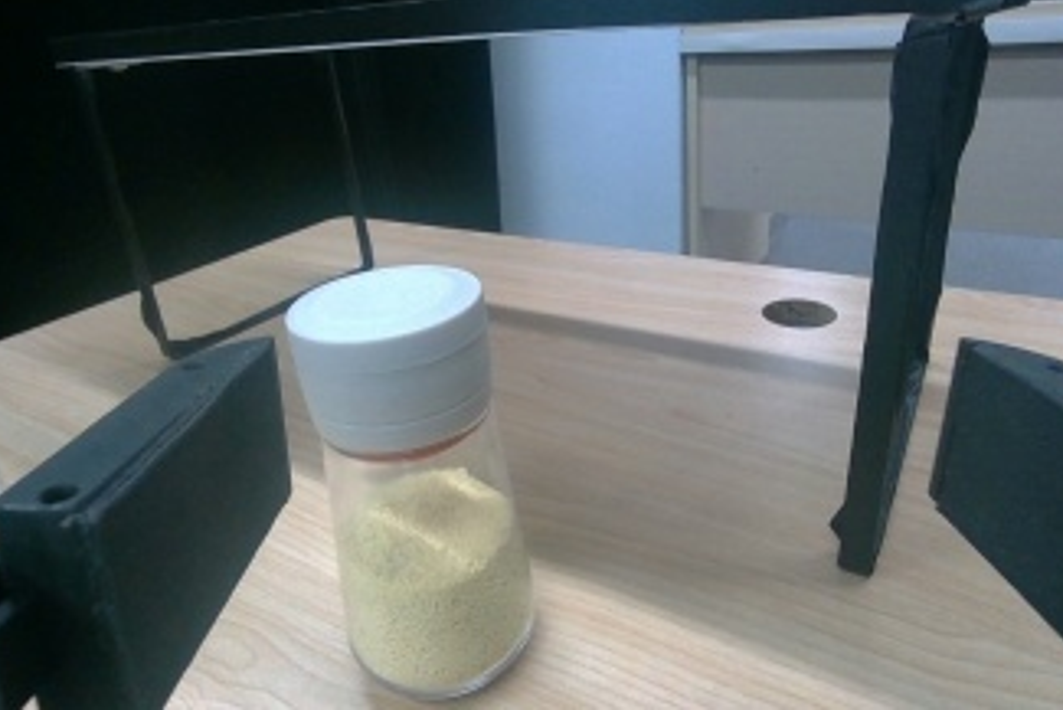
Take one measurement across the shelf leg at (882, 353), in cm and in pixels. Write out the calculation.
True span ≈ 22.5 cm
Edges: (841, 564), (948, 18)
Span in pixels = √((948 − 841)² + (564 − 18)²) = 556 px
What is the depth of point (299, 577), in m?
0.34
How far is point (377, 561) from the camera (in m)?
0.25
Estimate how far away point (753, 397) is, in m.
0.47
